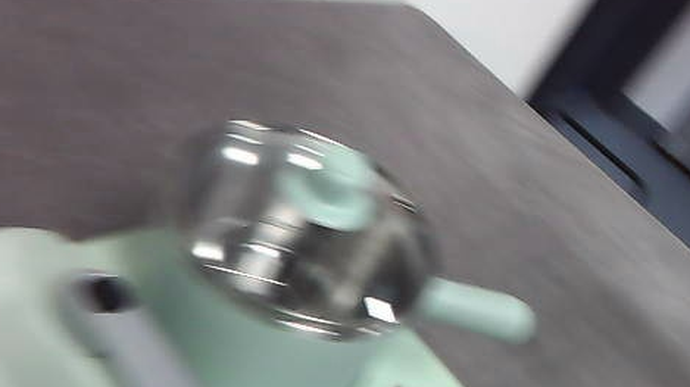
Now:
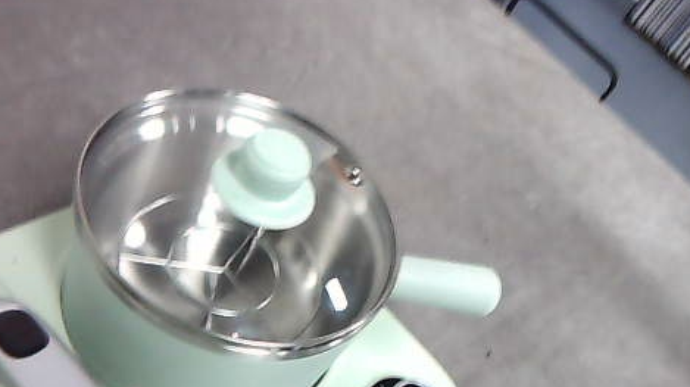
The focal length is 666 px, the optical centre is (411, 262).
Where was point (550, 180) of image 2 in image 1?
[578, 255]
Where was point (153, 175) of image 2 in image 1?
[230, 193]
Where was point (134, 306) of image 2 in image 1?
[209, 282]
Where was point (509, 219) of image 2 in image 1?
[537, 285]
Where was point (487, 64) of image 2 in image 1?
[520, 154]
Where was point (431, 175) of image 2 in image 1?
[465, 241]
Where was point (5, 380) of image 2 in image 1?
[96, 335]
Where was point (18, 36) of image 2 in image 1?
[115, 101]
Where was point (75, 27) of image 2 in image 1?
[163, 99]
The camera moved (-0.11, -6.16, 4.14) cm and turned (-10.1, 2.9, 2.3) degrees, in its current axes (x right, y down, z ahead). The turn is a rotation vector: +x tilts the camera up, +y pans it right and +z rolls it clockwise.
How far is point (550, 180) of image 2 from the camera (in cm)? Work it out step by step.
Match in image 1: (578, 255)
Lens distortion: small
Without the rotation = (578, 255) rotated by (10.1, -2.9, -2.3) degrees = (542, 131)
Shift in y = 131 − 180 = -49 px
Pixels from centre = 131 − 262 = -131 px
Depth = (focal length × move down − pixels from centre × move ahead) ÷ shift = (666 × (-6.16) − (-131) × 4.14) ÷ (-49) = (-4102.56 − (-542.34)) ÷ (-49) = -3560.22 ÷ (-49) = 72.7 cm
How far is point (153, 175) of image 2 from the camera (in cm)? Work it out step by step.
Match in image 1: (230, 193)
Lens distortion: small
Without the rotation = (230, 193) rotated by (10.1, -2.9, -2.3) degrees = (181, 77)
Shift in y = 77 − 175 = -98 px
Pixels from centre = 77 − 262 = -185 px
Depth = (focal length × move down − pixels from centre × move ahead) ÷ shift = (666 × (-6.16) − (-185) × 4.14) ÷ (-98) = (-4102.56 − (-765.9)) ÷ (-98) = -3336.66 ÷ (-98) = 34.0 cm
